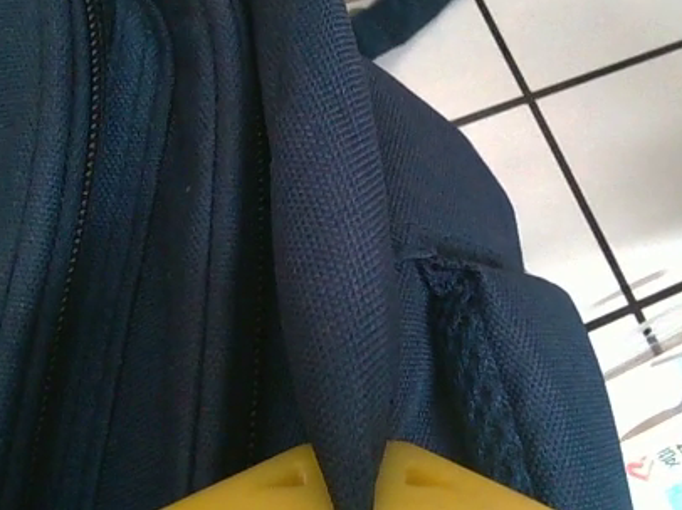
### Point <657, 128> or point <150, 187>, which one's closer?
point <150, 187>

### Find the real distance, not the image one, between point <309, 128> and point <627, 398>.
221 millimetres

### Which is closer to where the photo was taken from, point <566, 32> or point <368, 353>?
point <368, 353>

